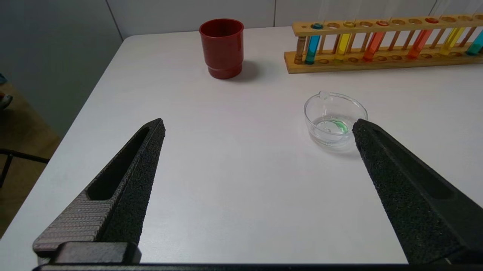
The red cup measures 7.2 cm across.
